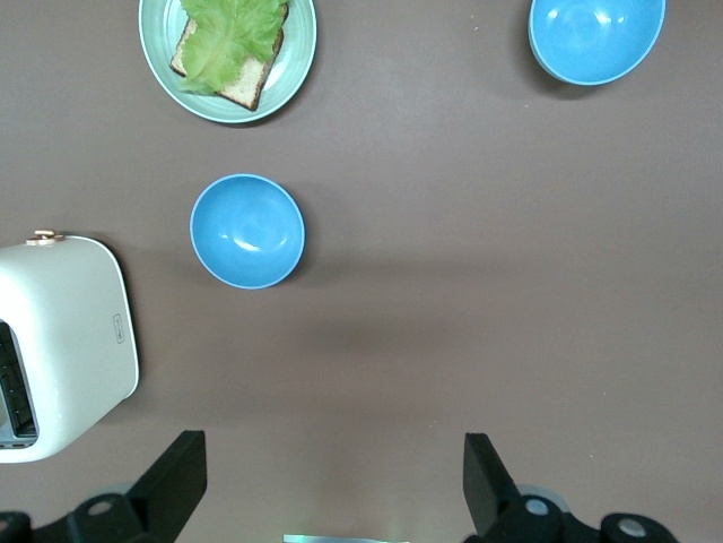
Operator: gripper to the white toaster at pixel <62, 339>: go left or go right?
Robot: left
